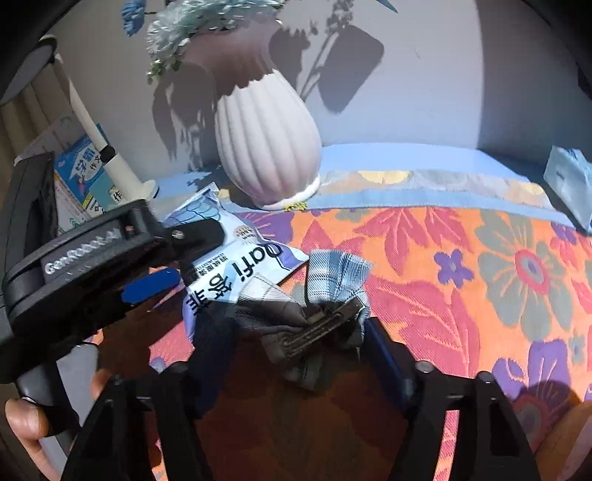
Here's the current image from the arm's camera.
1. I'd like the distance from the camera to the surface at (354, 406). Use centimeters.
~9.8 cm
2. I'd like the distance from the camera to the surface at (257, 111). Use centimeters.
~13.7 cm
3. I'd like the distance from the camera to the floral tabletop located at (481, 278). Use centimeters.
~11.3 cm
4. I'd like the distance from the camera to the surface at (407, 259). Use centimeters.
~13.8 cm
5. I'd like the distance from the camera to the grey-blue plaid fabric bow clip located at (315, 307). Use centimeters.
~12.3 cm
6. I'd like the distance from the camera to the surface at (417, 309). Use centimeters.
~11.8 cm
